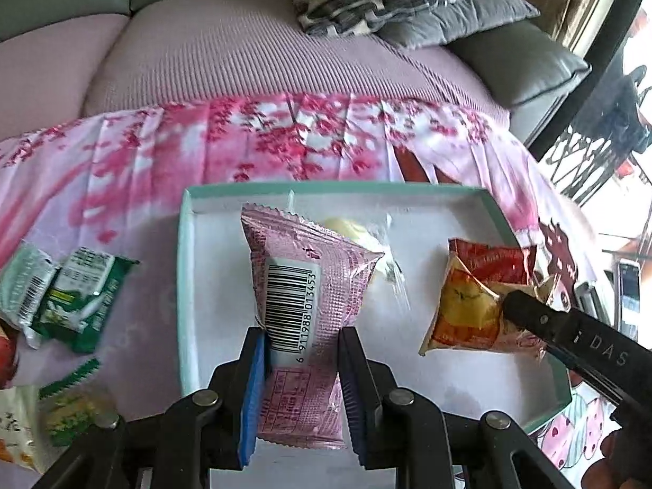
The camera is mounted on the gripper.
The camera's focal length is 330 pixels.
**Question:** How far is it from the barcode at x=292, y=287 over to the pink cartoon-print cloth at x=103, y=182?
**Answer:** 24.1 cm.

**Question:** How big is the barcode at x=292, y=287 along its longest side?
**Answer:** 3.2 cm.

**Question:** I need the width of the barcode at x=292, y=287.
**Answer:** 1.8 cm.

**Question:** ok so the pink cartoon-print cloth at x=103, y=182 and the barcode at x=292, y=287, which one is further away from the camera in this shot
**Answer:** The pink cartoon-print cloth.

